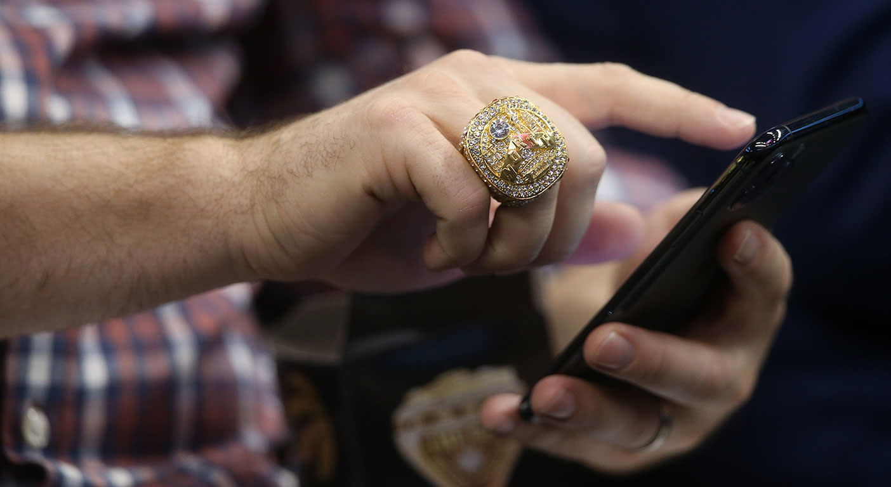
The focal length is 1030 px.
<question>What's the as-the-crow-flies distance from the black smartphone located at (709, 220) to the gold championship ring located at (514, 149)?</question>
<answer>0.067 m</answer>
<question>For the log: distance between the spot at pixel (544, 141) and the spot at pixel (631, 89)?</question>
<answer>0.066 m</answer>
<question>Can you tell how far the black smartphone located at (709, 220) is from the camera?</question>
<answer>0.326 m</answer>
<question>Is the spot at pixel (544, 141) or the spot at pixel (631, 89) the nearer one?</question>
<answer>the spot at pixel (544, 141)</answer>
